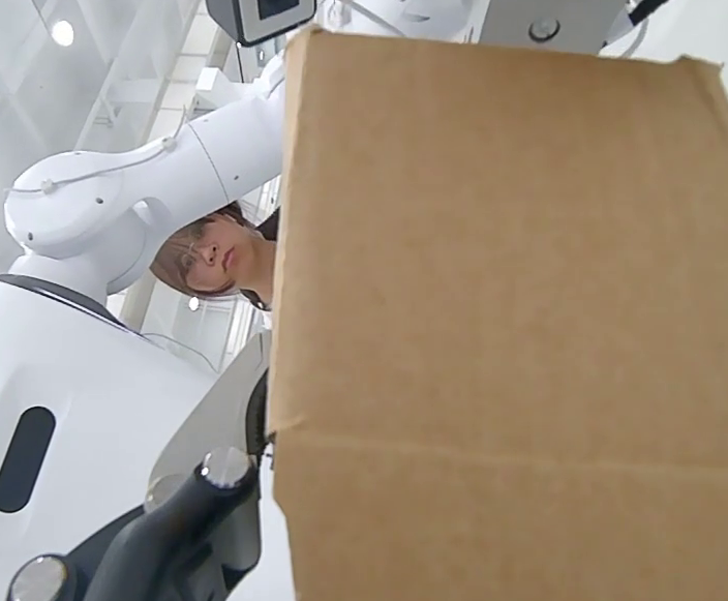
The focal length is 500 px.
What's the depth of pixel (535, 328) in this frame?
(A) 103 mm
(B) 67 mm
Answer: (B) 67 mm
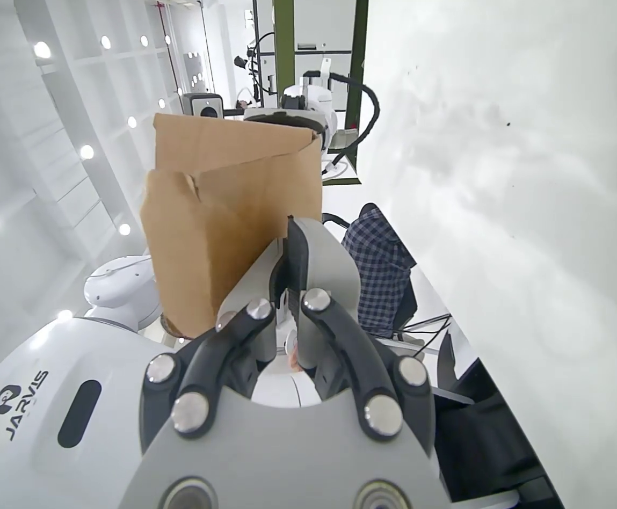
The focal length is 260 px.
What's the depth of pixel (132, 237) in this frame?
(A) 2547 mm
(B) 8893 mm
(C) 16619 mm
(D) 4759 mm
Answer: (D) 4759 mm
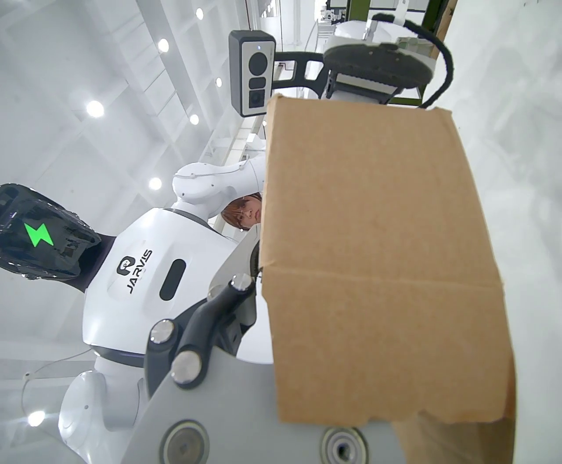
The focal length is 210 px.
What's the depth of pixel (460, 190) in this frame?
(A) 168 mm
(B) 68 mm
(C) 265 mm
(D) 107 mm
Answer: (B) 68 mm
